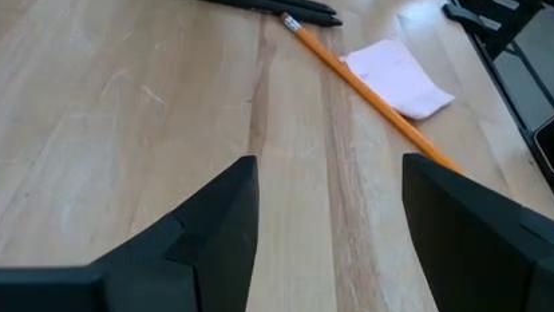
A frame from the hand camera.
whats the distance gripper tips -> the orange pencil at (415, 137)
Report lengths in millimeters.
around 194 mm
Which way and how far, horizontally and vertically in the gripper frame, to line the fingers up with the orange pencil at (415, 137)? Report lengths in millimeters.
74 mm right, then 71 mm down
